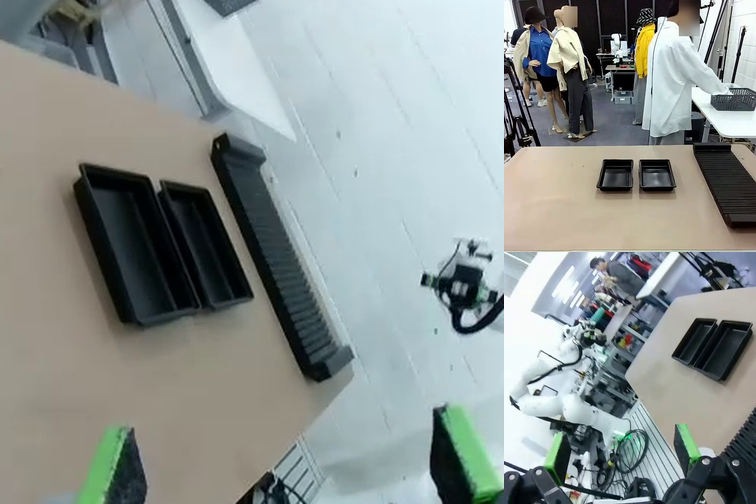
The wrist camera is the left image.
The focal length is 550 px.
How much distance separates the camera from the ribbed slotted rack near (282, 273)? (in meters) 0.994 m
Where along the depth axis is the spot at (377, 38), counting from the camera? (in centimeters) 211.5 cm
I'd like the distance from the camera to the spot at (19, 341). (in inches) 17.0 in
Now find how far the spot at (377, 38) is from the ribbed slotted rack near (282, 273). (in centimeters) 152.4 cm
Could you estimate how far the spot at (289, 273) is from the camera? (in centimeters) 102.7 cm
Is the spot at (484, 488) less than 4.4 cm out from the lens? No
